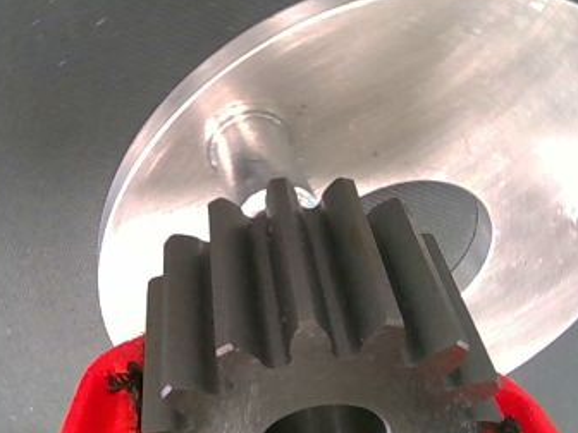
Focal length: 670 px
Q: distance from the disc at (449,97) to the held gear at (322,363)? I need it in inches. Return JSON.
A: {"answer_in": 3.2}
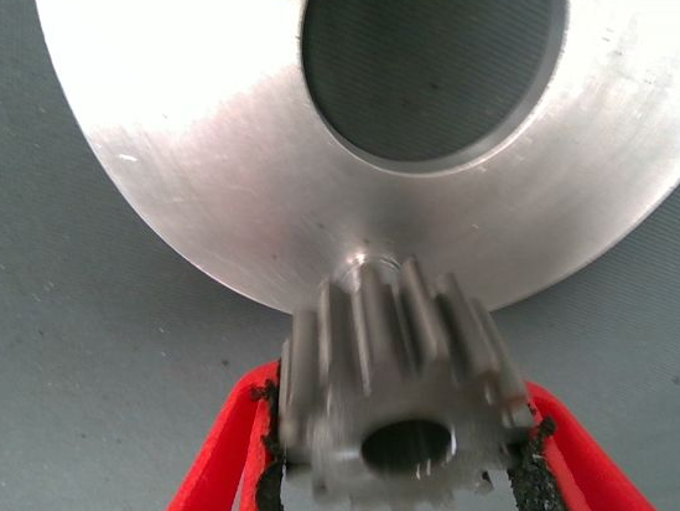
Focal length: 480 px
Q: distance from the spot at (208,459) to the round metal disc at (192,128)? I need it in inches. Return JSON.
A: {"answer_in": 2.3}
